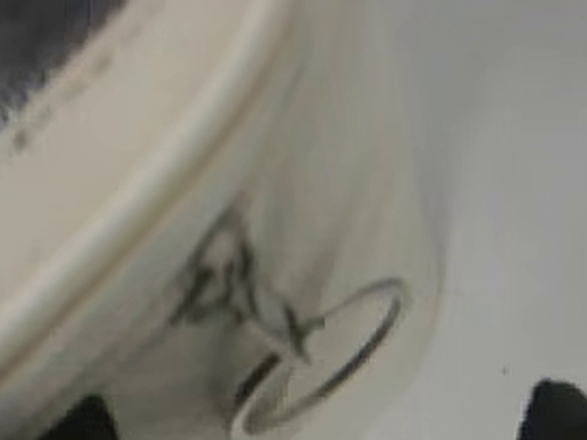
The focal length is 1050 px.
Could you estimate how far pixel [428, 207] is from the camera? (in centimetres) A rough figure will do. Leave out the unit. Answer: 23
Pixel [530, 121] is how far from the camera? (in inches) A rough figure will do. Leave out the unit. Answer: 9
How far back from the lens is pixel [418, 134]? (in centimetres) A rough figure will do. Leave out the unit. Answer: 24
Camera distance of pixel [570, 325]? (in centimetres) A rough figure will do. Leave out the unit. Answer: 22
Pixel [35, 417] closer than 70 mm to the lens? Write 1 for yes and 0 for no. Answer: 0
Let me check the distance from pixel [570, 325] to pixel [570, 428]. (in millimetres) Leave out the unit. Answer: 116
